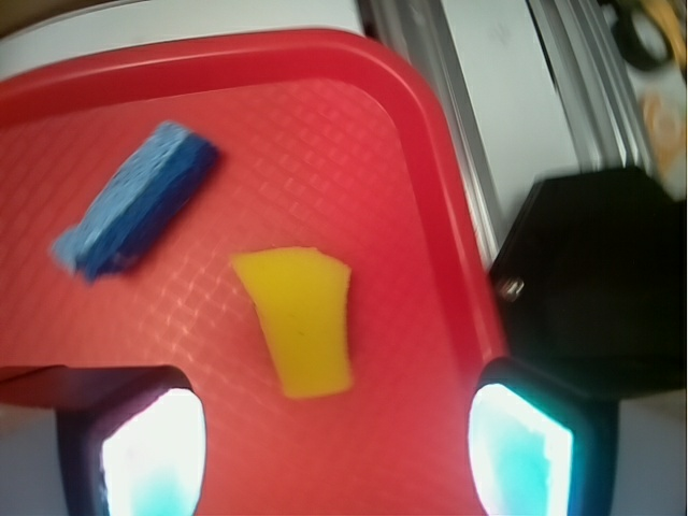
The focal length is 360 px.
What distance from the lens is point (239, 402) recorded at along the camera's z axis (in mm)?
145

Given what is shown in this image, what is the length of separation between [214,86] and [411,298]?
0.441ft

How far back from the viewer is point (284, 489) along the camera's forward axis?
0.143 m

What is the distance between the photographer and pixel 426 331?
162mm

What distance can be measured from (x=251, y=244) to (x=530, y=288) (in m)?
0.126

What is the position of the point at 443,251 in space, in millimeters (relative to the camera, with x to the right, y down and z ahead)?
(53, -6, 162)

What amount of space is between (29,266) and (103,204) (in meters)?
0.054

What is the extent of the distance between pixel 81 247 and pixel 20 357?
63 millimetres

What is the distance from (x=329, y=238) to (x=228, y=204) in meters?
0.047

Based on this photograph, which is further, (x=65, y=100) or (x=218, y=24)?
(x=218, y=24)

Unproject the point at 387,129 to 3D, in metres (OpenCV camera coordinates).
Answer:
(0.030, -0.066, 0.174)

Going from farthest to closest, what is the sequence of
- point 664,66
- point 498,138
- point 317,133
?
point 664,66 > point 498,138 > point 317,133

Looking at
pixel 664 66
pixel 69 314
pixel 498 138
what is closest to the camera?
pixel 69 314

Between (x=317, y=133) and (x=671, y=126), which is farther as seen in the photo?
(x=671, y=126)

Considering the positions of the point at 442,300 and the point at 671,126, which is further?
the point at 671,126

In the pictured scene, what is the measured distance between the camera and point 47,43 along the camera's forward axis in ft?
0.525

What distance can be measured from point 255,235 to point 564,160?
195 mm

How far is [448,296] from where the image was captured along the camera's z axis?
0.531ft

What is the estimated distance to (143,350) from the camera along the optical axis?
0.468 feet

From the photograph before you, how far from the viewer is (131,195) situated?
12.4 cm

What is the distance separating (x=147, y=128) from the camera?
15.6cm

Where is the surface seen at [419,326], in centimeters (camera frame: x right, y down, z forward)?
(4.3, 2.9, 16.2)

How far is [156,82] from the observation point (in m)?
0.153
